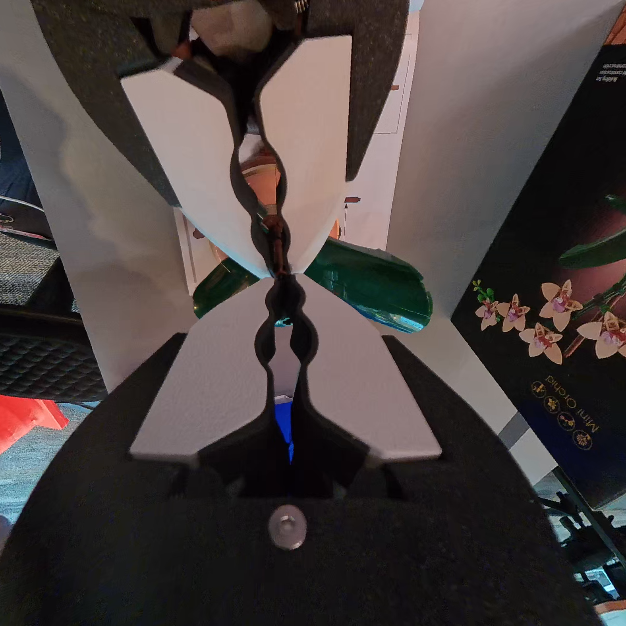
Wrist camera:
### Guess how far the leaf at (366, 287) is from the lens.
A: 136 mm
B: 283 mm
A

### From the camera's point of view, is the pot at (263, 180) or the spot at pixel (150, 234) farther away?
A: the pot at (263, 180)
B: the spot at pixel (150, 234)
B

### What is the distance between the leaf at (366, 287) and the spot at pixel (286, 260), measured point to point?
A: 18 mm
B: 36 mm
B

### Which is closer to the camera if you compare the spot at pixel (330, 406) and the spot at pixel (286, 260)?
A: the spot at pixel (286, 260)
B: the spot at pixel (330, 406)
B

